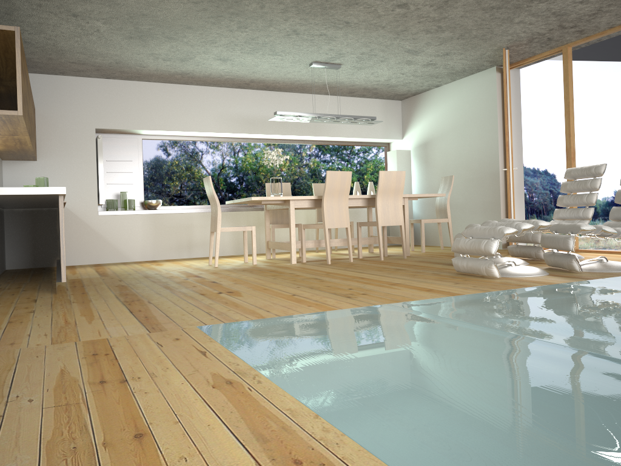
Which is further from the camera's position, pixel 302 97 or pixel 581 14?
pixel 302 97

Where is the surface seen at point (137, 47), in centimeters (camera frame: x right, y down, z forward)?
(-189, -186, 590)

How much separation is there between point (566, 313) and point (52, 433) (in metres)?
2.31

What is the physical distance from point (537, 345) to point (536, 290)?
4.88 feet

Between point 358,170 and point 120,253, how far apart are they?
4164mm

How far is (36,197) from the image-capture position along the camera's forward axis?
423cm

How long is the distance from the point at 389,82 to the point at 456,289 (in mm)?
4899

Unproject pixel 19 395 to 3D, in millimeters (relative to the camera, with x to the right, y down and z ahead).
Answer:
(-894, 548, 1652)

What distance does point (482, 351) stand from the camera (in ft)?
6.52

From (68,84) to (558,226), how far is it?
6.02m

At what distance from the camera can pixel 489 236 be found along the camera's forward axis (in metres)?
4.22

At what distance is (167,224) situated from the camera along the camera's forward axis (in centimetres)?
746

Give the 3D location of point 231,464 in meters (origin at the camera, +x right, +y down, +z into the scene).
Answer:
(-0.17, 0.52, 1.14)

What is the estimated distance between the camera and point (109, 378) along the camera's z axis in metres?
1.79

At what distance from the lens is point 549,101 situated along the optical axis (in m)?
21.3

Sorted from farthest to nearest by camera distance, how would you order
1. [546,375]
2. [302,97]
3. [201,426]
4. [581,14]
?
1. [302,97]
2. [581,14]
3. [546,375]
4. [201,426]

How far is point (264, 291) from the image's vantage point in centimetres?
383

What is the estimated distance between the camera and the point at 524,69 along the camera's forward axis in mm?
21106

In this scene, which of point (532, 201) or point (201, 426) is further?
point (532, 201)

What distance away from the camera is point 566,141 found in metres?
6.38

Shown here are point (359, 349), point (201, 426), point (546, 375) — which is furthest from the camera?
point (359, 349)

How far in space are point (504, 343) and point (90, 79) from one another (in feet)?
21.6

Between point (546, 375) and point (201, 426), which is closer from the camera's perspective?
point (201, 426)
